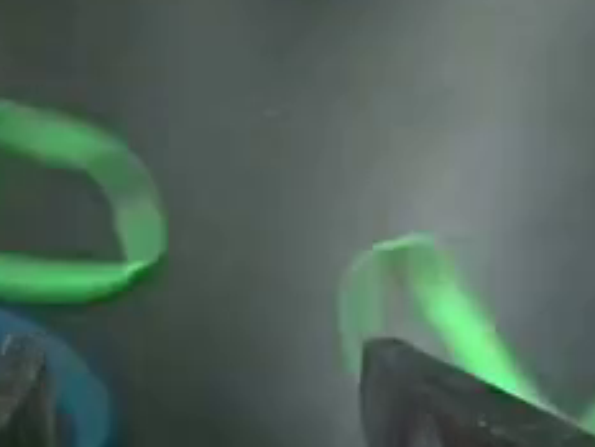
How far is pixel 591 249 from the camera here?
9.01 inches

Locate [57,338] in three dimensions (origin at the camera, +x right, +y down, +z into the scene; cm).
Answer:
(-6.3, 3.0, 21.1)

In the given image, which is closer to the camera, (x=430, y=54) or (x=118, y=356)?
(x=118, y=356)

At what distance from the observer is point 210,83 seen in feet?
0.756

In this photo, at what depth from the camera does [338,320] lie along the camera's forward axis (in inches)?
8.67

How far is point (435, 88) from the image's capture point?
0.234 meters

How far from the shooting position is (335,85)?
9.16 inches

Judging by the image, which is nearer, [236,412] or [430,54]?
[236,412]

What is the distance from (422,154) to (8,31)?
12.1 cm

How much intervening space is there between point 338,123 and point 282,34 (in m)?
0.030

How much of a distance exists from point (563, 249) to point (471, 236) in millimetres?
23

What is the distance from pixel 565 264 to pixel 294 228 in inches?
2.71

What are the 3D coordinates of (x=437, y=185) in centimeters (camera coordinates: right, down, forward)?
(3.6, -1.0, 22.9)

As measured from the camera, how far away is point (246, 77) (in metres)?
0.231

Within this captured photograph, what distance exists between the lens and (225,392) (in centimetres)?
21.5

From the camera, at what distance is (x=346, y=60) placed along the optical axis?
9.22 inches
